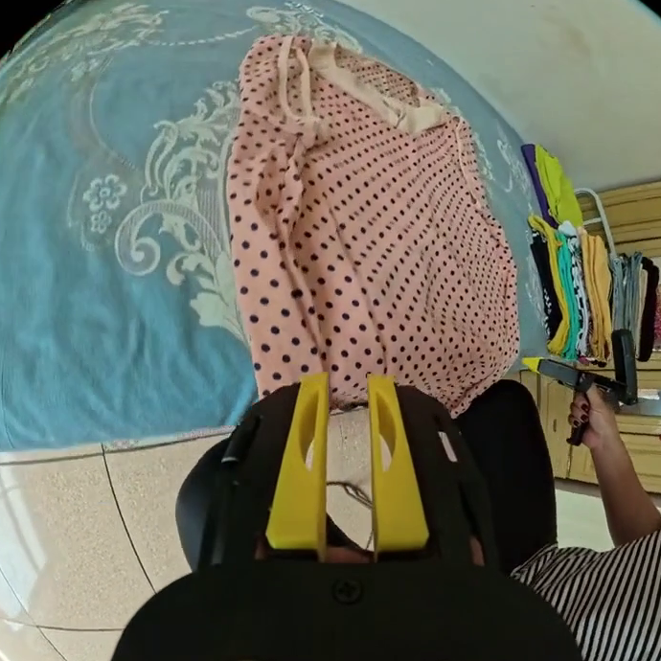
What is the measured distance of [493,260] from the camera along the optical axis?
0.41 metres

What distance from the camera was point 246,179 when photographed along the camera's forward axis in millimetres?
200

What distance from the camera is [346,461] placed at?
0.82m

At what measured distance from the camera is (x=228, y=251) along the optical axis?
198 mm

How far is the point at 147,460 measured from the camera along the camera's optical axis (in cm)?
50.9

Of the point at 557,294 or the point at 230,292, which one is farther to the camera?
the point at 557,294

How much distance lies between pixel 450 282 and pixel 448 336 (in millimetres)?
79

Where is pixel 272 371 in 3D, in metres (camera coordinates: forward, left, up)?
(0.189, 0.042, -0.028)

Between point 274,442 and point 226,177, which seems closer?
point 274,442

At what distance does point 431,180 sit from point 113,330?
16.49 inches

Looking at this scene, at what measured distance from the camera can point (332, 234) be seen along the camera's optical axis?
23.7 centimetres

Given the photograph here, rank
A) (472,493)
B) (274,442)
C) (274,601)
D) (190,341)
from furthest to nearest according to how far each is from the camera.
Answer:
(190,341) > (274,442) > (472,493) > (274,601)

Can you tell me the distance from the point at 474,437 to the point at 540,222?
576 mm

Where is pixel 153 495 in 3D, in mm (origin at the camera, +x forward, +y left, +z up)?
(495, 450, -379)

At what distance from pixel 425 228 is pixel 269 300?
0.22 m

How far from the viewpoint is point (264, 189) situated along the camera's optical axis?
0.20 meters

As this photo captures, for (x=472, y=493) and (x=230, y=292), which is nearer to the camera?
(x=472, y=493)

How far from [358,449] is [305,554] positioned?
871 mm

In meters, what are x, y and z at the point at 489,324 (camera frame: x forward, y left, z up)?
(0.347, -0.226, 0.017)

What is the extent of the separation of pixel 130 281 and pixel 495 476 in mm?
504

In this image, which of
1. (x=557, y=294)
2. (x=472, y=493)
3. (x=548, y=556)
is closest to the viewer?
(x=472, y=493)

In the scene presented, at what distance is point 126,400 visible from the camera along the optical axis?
5.88 inches

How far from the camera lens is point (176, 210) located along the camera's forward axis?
0.18 meters
